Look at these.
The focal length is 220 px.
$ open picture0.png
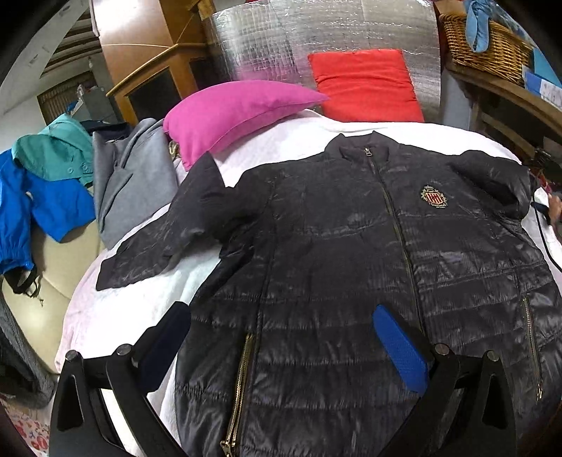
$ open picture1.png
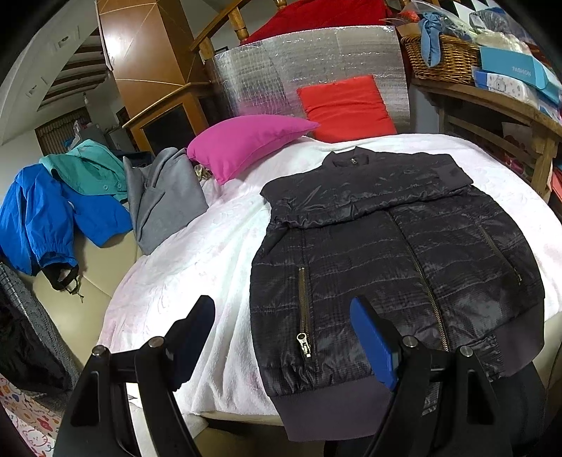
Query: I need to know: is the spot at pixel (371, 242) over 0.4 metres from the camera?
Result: No
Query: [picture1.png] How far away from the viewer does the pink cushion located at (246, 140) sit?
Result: By my estimate, the pink cushion located at (246, 140) is 0.577 metres from the camera.
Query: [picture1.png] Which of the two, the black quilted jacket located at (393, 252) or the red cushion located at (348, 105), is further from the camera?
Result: Of the two, the black quilted jacket located at (393, 252) and the red cushion located at (348, 105), the farther is the red cushion.
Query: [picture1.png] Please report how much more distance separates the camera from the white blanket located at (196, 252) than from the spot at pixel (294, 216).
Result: The white blanket located at (196, 252) sits deeper in the scene than the spot at pixel (294, 216), by 0.081 metres.
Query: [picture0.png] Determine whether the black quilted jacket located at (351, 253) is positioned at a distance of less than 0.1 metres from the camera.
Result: No
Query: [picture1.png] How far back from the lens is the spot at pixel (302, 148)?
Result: The camera is separated from the spot at pixel (302, 148) by 0.694 metres.
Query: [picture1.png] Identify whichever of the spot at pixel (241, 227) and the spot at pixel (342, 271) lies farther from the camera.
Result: Between the spot at pixel (342, 271) and the spot at pixel (241, 227), the one that lies farther from the camera is the spot at pixel (241, 227).
